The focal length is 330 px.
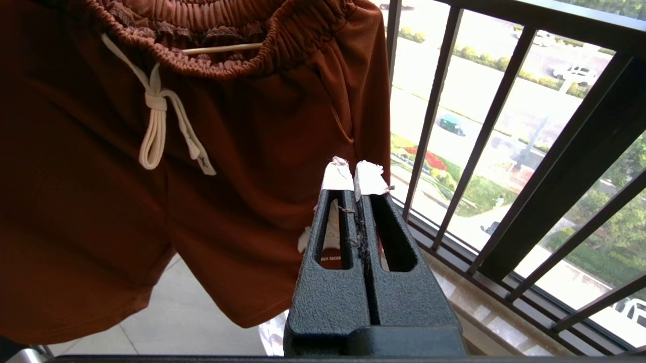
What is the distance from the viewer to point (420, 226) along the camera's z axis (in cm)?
109.3

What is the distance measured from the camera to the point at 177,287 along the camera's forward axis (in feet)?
4.108

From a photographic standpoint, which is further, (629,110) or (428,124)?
(428,124)

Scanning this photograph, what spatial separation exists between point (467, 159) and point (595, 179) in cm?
26.4

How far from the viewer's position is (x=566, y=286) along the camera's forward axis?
32.87 inches

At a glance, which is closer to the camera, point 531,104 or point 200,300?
point 531,104

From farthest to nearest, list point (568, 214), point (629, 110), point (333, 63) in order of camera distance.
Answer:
point (568, 214) → point (629, 110) → point (333, 63)

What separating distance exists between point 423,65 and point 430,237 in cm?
55.9

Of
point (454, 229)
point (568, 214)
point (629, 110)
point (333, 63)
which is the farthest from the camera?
point (454, 229)

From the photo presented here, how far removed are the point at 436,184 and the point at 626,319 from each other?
53.6 cm

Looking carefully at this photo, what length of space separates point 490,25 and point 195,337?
4.116 feet

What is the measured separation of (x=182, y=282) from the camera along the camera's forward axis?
126.6 centimetres

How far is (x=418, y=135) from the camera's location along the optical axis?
35.22 inches

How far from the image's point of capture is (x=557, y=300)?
868 millimetres

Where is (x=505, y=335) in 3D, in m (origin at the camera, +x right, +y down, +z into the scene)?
(0.516, 0.436, 0.922)

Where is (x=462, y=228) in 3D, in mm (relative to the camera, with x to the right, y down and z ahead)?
(426, 144, 1014)

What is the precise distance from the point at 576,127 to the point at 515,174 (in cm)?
21.4

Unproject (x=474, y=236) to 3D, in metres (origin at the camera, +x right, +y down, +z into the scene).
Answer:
(0.458, 0.167, 0.998)

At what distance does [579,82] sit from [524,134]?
5.72 inches

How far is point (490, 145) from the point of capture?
74.4cm

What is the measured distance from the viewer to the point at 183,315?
3.893 feet

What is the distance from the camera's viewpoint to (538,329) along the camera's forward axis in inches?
35.07

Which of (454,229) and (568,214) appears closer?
(568,214)
